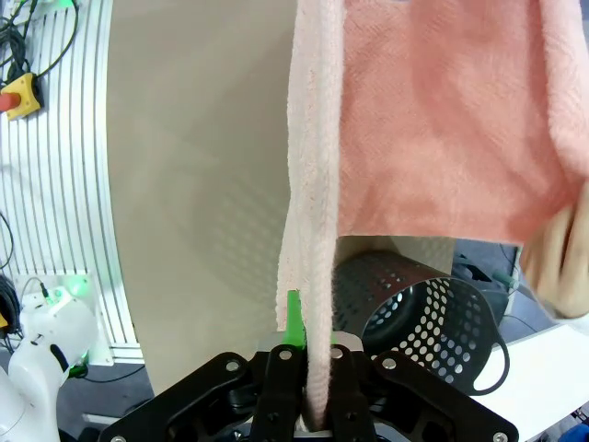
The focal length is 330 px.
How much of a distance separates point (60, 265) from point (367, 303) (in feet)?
2.147

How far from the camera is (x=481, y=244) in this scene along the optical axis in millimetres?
1657

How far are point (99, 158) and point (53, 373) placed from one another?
1.389 ft

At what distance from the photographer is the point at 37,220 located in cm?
57.6

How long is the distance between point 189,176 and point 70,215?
0.337 m

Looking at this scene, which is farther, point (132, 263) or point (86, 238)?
point (86, 238)

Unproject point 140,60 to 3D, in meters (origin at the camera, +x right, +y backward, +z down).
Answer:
(-0.238, -0.424, -0.253)

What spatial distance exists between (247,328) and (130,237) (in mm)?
251

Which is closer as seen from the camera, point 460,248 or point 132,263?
point 132,263

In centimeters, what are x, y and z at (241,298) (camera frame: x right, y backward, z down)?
(-9.1, -54.0, 12.1)

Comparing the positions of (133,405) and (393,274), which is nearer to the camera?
(393,274)

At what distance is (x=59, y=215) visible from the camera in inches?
22.96

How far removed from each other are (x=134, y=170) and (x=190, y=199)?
10.1 centimetres

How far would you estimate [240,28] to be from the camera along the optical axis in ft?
1.429

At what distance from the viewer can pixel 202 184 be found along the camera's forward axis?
48.6cm

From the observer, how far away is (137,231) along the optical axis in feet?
1.596

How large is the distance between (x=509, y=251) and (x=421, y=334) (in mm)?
1567

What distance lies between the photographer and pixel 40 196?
566 mm

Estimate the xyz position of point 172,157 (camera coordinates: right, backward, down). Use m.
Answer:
(-0.186, -0.469, -0.104)

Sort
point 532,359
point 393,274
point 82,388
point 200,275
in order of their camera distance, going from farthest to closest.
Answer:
point 82,388 → point 532,359 → point 200,275 → point 393,274

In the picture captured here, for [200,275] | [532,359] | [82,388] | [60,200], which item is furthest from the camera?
[82,388]

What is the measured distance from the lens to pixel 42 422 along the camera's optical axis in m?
0.358

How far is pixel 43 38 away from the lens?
482 millimetres
